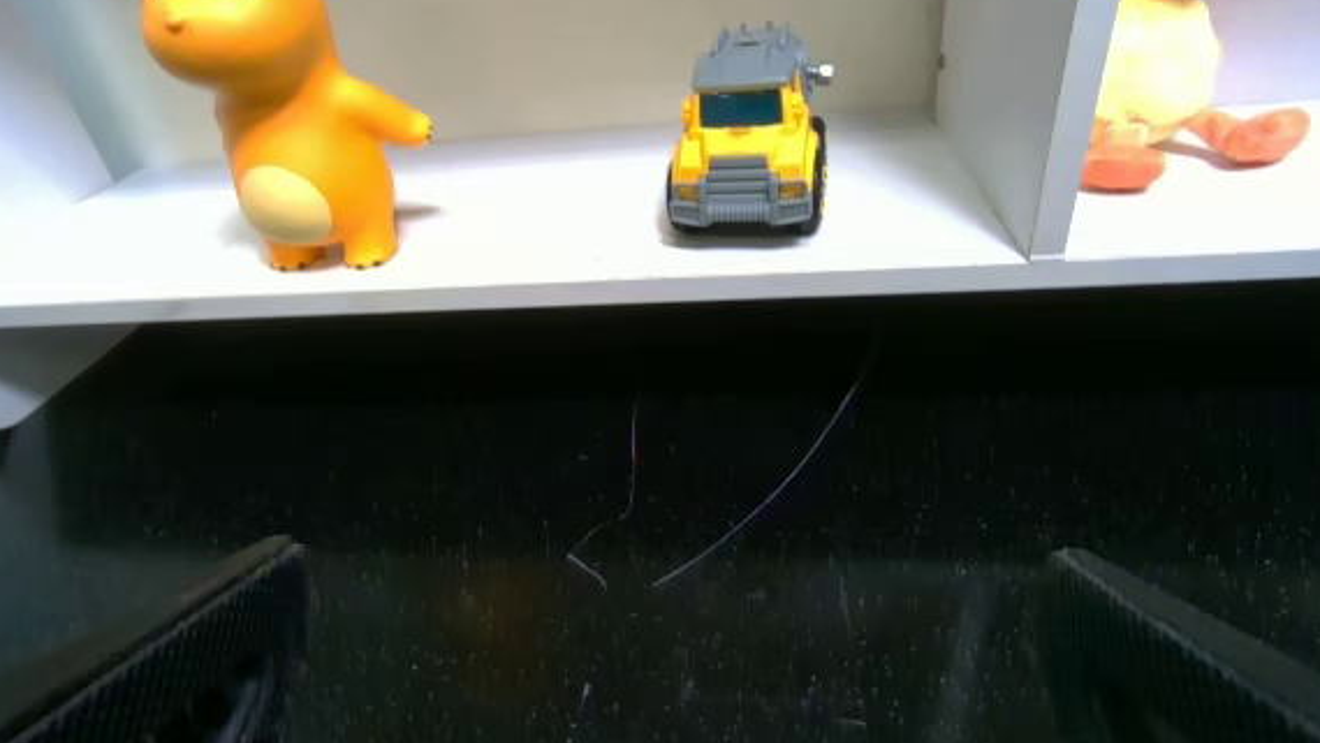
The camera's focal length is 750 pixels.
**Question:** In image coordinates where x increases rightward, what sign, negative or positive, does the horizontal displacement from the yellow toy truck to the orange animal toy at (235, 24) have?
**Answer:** Negative.

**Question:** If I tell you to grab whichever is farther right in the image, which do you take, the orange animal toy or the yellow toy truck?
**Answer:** The yellow toy truck.

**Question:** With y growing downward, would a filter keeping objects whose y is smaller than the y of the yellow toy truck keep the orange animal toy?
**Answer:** Yes.

